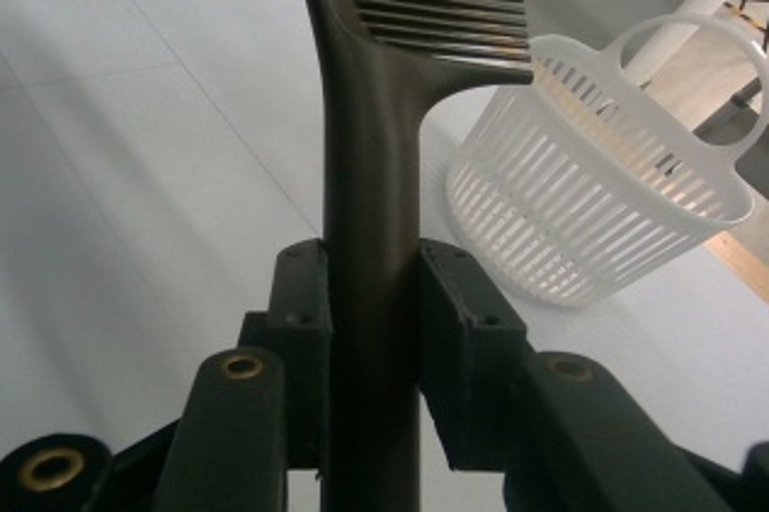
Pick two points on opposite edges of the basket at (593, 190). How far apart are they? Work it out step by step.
True span: about 13.8 cm
Edge pixels: (551, 36), (674, 256)
Apparent span = sqrt((674 - 551)^2 + (256 - 36)^2) = 252 px
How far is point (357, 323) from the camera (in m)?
0.087
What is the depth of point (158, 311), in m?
0.223
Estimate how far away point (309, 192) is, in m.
0.295
